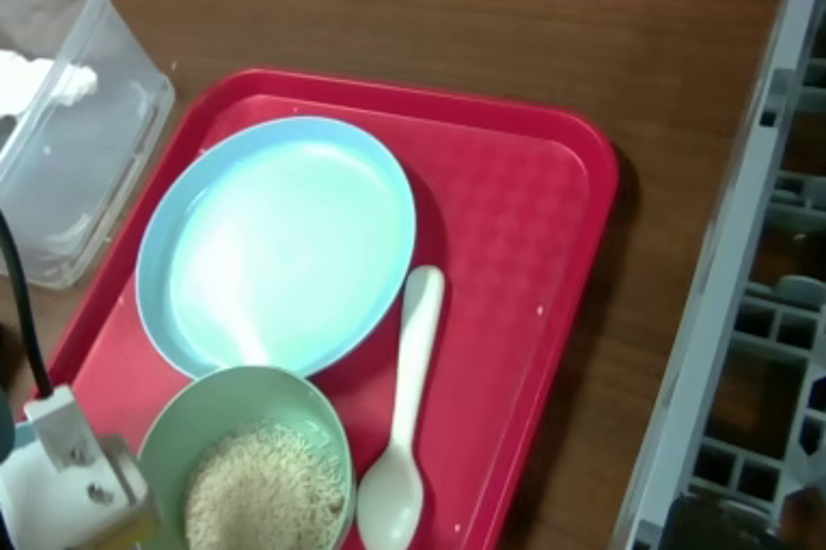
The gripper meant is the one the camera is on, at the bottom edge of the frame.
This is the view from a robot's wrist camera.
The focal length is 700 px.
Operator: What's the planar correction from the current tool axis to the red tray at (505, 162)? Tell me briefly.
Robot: Shift 103 mm to the right and 43 mm down.
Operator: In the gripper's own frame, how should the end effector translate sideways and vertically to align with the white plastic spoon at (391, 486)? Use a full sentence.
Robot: It's 30 mm to the right and 176 mm down in the gripper's frame.
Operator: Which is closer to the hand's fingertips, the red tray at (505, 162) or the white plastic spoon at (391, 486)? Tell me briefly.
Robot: The white plastic spoon is the nearer one.
